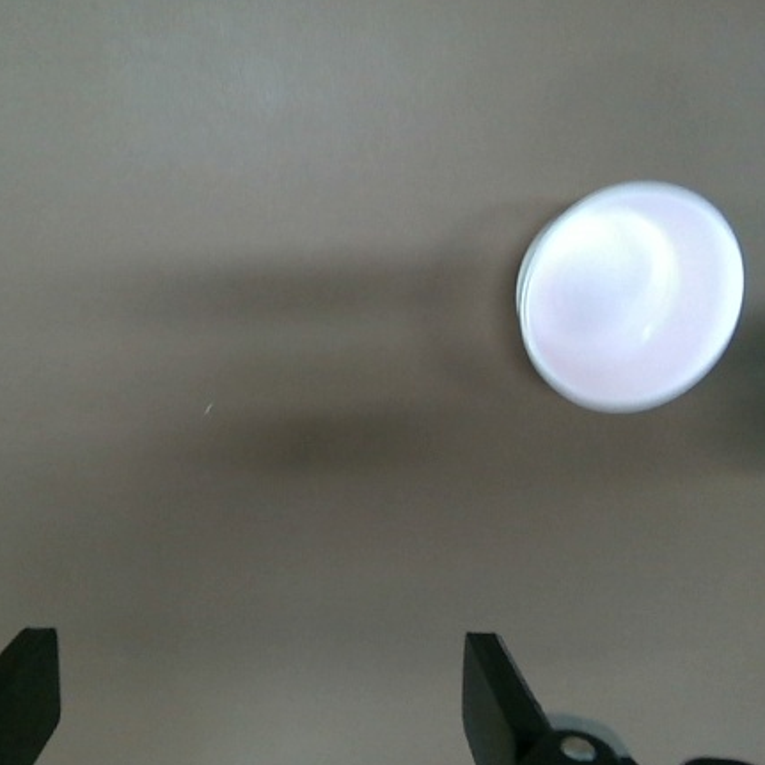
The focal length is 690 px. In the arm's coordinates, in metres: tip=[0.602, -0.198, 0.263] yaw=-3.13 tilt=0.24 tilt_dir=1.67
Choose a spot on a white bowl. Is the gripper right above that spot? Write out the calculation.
White bowl: pixel (630, 281)
Spot straight below the gripper: (279, 343)
Gap right in the picture ≈ 0.211 m
Gap up in the picture ≈ 0.035 m
Picture right, in the arm's axes = (cos(yaw), sin(yaw)) = (cos(-3.13), sin(-3.13)) = (-1.000, -0.012)
Picture up, in the arm's axes = (-sin(yaw), cos(yaw)) = (0.012, -1.000)
Move = gap right * picture right + gap up * picture up = 0.211 * (-1.000, -0.012) + 0.035 * (0.012, -1.000) = (-0.211, -0.038) m
Goal = tip + move = (0.602, -0.198) + (-0.211, -0.038) = (0.391, -0.236) m
Length of the move = sqrt((-0.211)^2 + (-0.038)^2) = 0.214 m
Lined up (within 0.02 m)? 0.214 >= 0.02, so no
